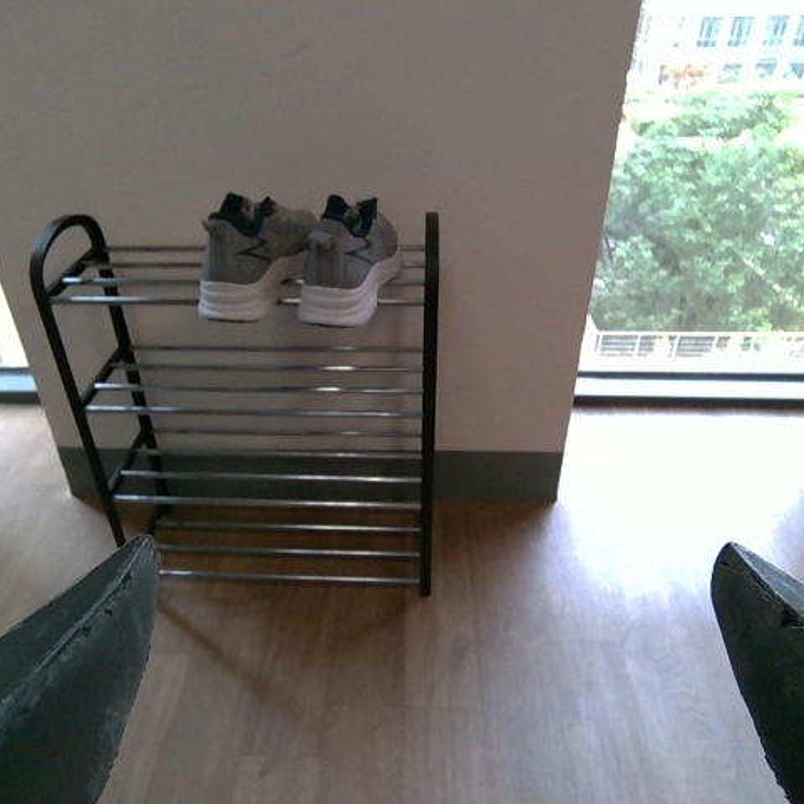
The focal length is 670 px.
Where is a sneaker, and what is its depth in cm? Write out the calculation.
Pixel: (354, 258)
Endpoints: (343, 325), (364, 201)
Size in pixels = √((364 - 343)² + (325 - 201)²) = 126 px
Actual size ≈ 14.6 cm
Depth = focal length · actual size / size in pixels = 670 · 14.6 / 126 = 77.6 cm
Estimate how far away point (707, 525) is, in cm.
115.5
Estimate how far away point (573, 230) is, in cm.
90.3
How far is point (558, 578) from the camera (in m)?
1.05
